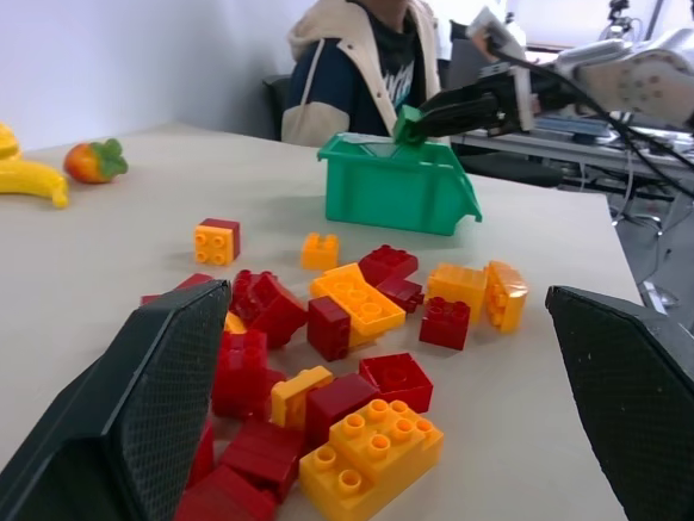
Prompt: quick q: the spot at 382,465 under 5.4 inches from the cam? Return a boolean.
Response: false

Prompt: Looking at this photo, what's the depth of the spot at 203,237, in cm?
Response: 41.0 centimeters

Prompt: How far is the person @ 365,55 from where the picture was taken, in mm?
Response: 907 millimeters

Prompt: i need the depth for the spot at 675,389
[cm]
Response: 6.3 centimeters

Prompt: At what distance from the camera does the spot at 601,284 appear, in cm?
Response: 45.8 centimeters

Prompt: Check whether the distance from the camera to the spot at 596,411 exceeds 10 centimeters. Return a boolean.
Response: false

